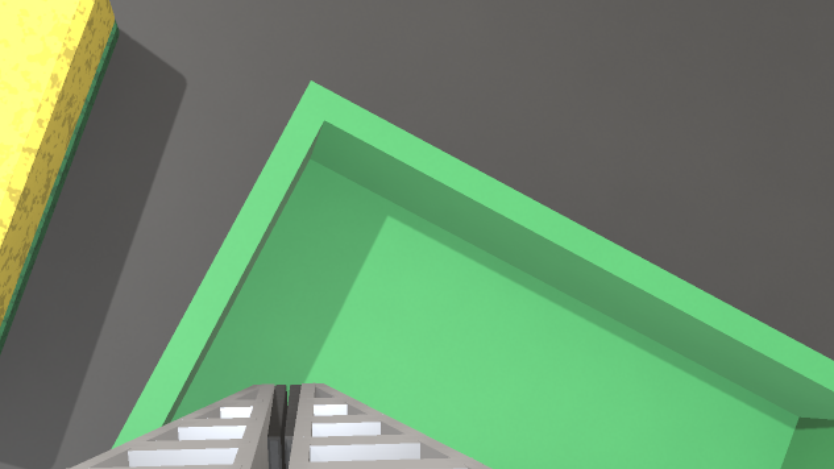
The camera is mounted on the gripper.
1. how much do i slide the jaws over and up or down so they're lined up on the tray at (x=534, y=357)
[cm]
5.4 to the right, 0.6 up
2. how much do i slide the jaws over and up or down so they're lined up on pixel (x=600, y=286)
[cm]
6.4 to the right, 2.5 up
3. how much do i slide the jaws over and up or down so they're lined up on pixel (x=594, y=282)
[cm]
6.3 to the right, 2.6 up
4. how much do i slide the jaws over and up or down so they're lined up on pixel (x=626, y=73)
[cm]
8.1 to the right, 6.5 up
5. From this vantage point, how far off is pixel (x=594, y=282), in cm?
16.1
